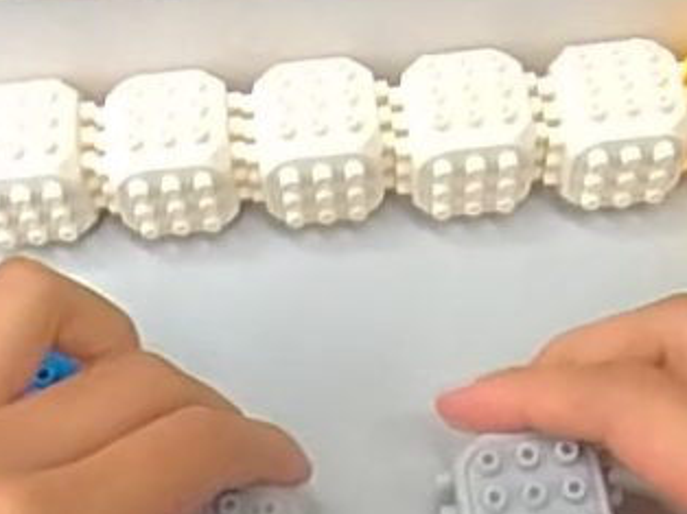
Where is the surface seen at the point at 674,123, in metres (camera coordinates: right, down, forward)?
(0.079, -0.032, 0.306)

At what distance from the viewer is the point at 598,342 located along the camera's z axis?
26.7 centimetres

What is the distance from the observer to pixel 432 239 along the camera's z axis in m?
0.33

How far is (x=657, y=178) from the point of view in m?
0.32

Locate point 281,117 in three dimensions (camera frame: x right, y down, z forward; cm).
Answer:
(-1.5, -3.4, 31.1)

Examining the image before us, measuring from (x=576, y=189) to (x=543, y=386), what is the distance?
79 millimetres

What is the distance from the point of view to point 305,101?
31.3cm

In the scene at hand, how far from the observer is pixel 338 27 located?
0.33 meters

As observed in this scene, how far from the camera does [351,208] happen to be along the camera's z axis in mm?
321

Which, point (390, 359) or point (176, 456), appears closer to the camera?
point (176, 456)

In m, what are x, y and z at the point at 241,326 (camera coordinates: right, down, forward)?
(-0.026, 0.018, 0.321)

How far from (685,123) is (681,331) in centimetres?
7.0

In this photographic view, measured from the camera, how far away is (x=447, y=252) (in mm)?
326

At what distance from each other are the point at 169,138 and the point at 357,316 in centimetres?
6.4

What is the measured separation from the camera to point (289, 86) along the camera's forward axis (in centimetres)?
31.7

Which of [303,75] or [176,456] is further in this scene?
[303,75]

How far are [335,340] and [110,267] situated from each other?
6.3cm

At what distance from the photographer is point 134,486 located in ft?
0.71

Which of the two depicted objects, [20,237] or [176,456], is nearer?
[176,456]

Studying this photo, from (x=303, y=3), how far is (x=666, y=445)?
0.489 ft

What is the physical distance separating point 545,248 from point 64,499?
0.16m
